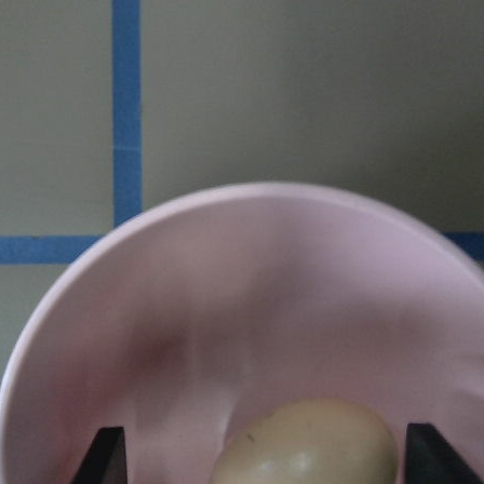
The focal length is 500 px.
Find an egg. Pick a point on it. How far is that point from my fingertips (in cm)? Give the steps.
Where the fingertips would meet: pixel (262, 440), depth ≈ 16.0 cm
Egg: pixel (320, 458), depth ≈ 13.8 cm
Ahead = object depth − fingertip depth = 13.8 − 16.0 = -2.2 cm
Right of the fingertips ≈ 1.4 cm
Down from the fingertips ≈ -0.3 cm
Total distance = √(ahead² + right² + down²) = √((-2.2)² + 1.4² + (-0.3)²) = 2.6 cm
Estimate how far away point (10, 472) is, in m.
0.128
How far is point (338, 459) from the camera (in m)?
0.138
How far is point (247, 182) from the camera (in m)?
0.175
